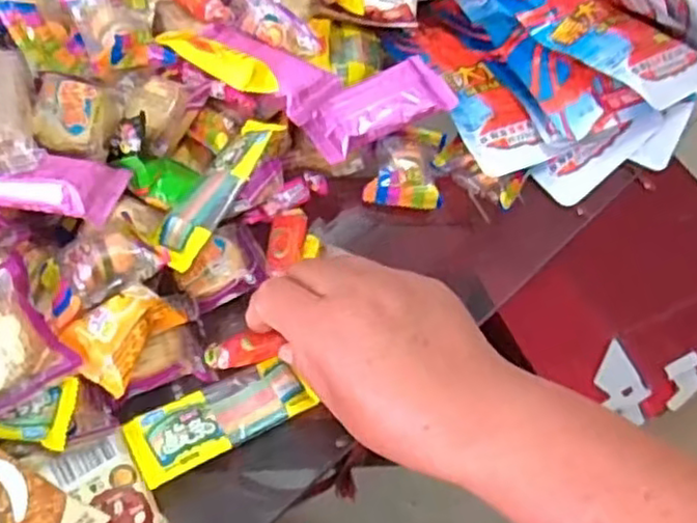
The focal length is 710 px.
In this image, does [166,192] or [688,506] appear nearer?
[688,506]

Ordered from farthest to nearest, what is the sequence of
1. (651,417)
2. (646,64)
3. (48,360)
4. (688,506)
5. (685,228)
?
(685,228) > (651,417) > (646,64) > (48,360) > (688,506)

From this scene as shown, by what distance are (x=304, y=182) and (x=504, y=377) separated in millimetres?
191

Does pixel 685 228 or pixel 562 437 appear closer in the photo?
pixel 562 437

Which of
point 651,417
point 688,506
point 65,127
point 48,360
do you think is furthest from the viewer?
point 651,417

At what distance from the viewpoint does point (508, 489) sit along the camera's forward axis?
12.01 inches

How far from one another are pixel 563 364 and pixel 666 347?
14.1 centimetres

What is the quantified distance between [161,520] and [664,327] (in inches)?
29.03

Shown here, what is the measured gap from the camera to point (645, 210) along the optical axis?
36.89 inches

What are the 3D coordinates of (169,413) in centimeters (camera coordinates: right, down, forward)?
(-9.1, 7.7, 36.3)

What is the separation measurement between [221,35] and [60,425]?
247 mm

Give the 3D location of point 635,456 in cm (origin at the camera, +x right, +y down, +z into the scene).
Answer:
(12.2, 8.2, 30.2)

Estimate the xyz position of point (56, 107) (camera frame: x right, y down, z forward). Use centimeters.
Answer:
(-15.7, -8.3, 38.4)

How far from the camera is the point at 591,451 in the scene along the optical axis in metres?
0.300

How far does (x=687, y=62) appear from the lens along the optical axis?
1.530ft

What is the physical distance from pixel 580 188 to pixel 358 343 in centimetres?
22.5

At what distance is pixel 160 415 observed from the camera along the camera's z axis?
362 millimetres

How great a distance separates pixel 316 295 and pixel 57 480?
0.152 meters

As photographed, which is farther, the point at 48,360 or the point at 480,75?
the point at 480,75

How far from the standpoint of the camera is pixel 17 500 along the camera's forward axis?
0.315 meters

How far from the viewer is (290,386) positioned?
0.379 m

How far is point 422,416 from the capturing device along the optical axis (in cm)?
31.3

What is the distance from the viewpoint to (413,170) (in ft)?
1.473
